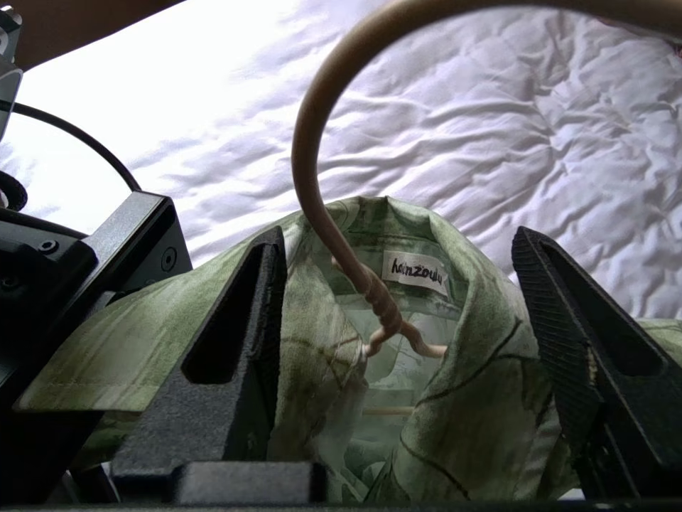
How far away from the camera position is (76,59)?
0.690 m

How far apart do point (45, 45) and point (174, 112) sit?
2.996 ft

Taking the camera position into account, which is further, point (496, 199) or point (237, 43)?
point (237, 43)

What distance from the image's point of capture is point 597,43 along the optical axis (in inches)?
27.68

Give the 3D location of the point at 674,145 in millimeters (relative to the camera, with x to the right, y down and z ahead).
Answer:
(478, -159, 624)

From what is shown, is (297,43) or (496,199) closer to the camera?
(496,199)

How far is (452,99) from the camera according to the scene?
2.175ft

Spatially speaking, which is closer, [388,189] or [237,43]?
[388,189]

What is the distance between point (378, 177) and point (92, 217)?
0.373m

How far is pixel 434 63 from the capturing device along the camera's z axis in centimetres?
68.9

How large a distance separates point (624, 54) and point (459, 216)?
40.5cm

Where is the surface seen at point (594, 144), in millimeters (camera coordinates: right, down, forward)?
(363, -160, 630)

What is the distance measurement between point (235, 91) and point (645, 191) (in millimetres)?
591

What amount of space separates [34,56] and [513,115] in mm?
1299

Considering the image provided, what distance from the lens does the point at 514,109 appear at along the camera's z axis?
0.655 metres

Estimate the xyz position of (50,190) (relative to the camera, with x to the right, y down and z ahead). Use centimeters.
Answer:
(-38.0, -8.5, 61.9)

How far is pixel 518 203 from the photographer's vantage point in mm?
599

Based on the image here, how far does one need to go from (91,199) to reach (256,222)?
219mm

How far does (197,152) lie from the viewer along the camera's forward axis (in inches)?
25.06

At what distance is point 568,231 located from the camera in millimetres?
579

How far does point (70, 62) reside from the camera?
0.688 m
